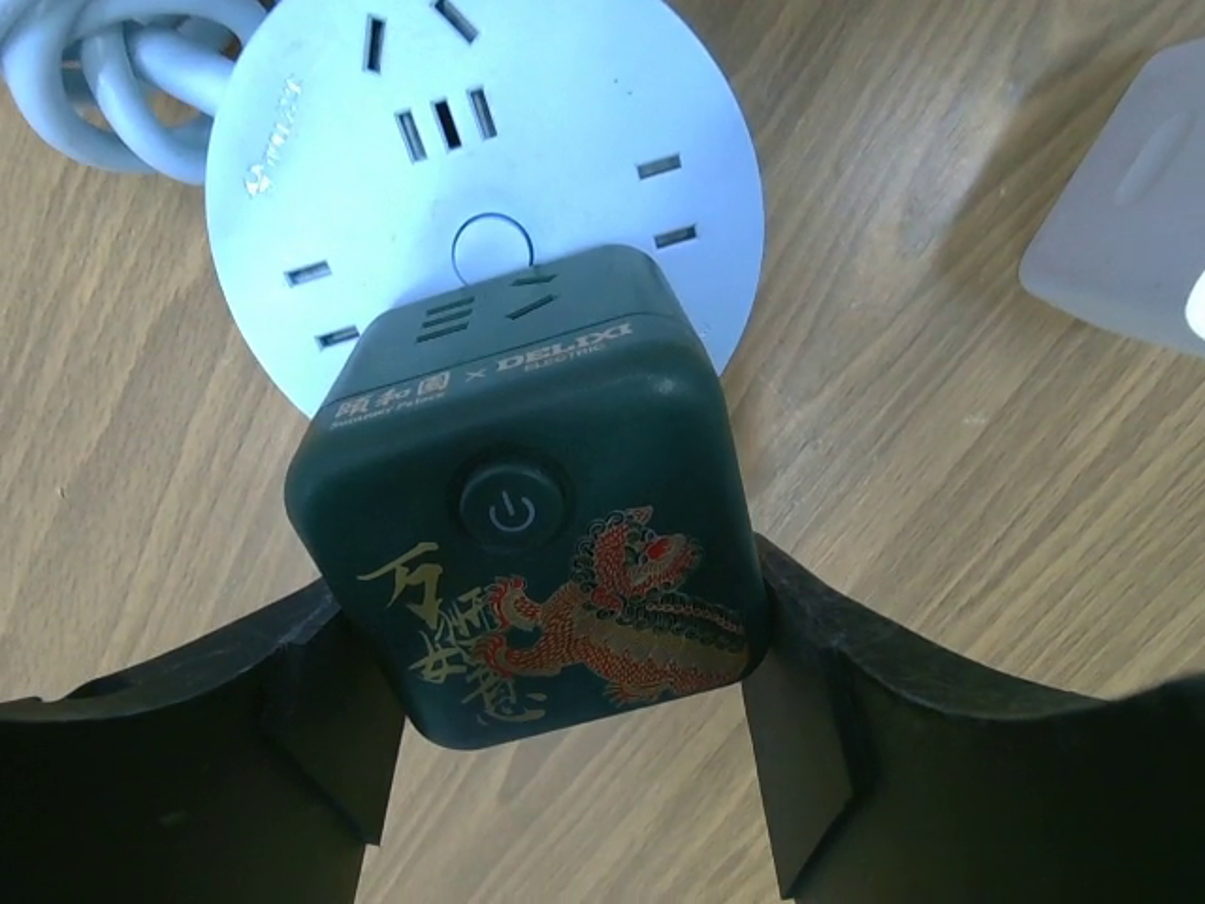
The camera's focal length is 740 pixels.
[request] Want the round white socket hub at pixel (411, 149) closer to the image centre? Push it from which side, left or right?
(A) left
(B) right
[reply] (A)
[request] From the middle of the image, which direction, right or left, should a sideways sweep go so that it meets the round white socket hub on its way to the border?
(A) left
(B) right
[reply] (A)
